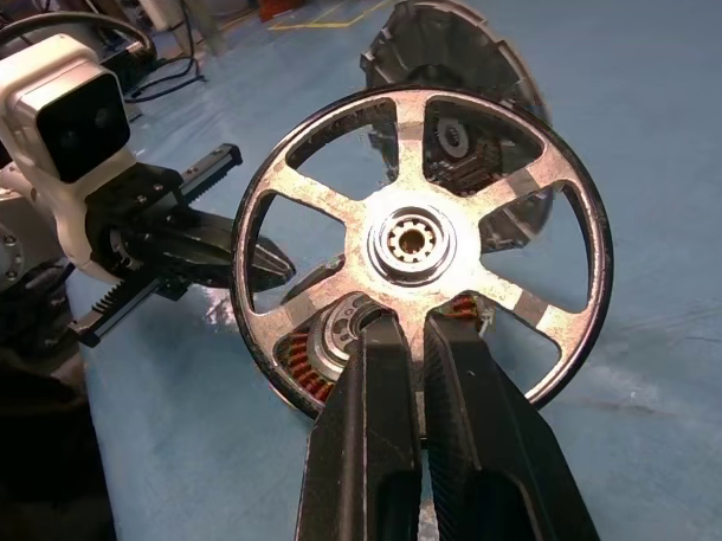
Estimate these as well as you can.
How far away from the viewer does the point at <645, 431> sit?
The estimated depth of the point at <645, 431> from the camera is 0.162 metres.
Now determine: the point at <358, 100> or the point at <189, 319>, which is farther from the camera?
As for the point at <358, 100> and the point at <189, 319>, the farther away is the point at <189, 319>.
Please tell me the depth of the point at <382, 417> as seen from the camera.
The depth of the point at <382, 417> is 0.066 metres.
